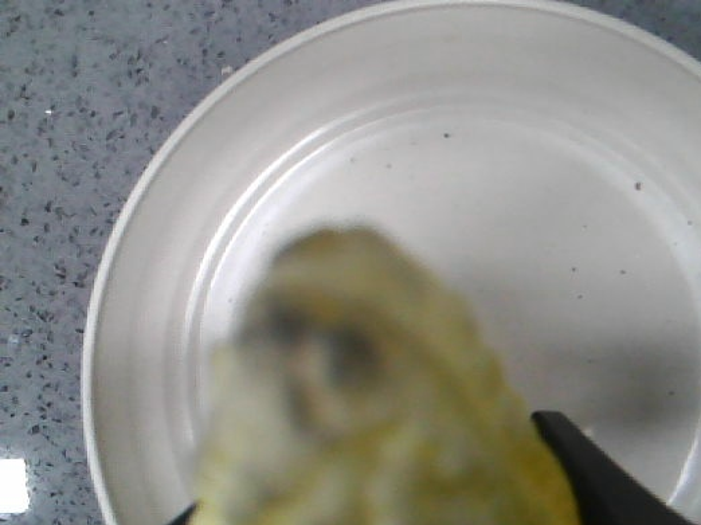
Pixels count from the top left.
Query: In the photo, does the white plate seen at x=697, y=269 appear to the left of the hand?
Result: No.
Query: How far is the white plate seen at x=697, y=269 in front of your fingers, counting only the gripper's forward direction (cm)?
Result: 7.0 centimeters ahead.
